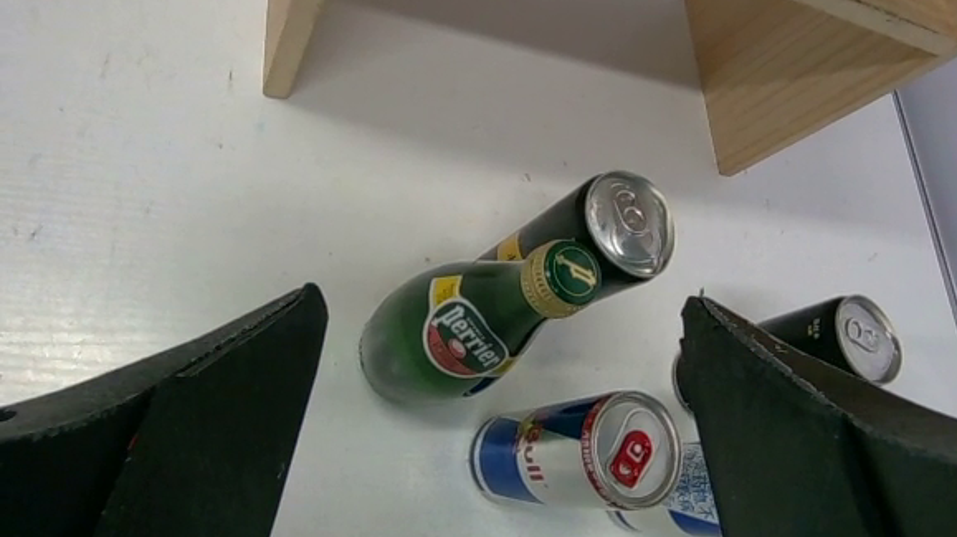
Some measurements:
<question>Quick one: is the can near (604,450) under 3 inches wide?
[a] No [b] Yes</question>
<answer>b</answer>
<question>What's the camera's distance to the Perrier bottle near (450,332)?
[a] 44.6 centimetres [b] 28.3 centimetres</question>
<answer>b</answer>
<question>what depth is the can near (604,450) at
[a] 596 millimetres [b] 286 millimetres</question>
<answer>b</answer>
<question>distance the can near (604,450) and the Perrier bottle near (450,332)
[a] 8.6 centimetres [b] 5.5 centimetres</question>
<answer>a</answer>
